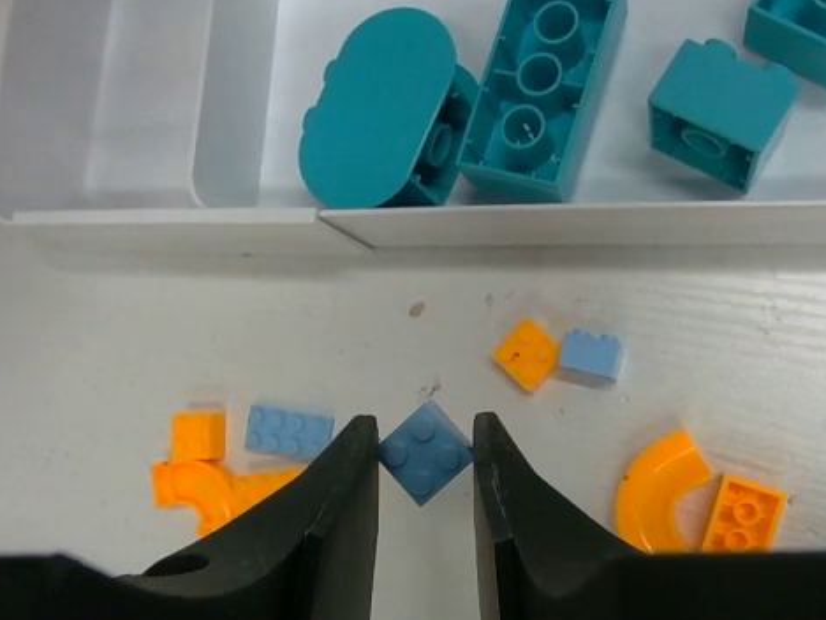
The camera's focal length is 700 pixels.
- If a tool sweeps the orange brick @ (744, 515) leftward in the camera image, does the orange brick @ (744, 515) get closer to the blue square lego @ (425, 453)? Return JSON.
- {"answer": "yes"}
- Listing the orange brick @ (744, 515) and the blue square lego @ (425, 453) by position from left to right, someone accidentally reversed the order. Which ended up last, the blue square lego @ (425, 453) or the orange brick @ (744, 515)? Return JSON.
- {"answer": "the blue square lego"}
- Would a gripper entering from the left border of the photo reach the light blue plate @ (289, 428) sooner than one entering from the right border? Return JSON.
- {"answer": "yes"}
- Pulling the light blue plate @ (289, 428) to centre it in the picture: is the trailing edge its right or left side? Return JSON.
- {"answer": "left"}
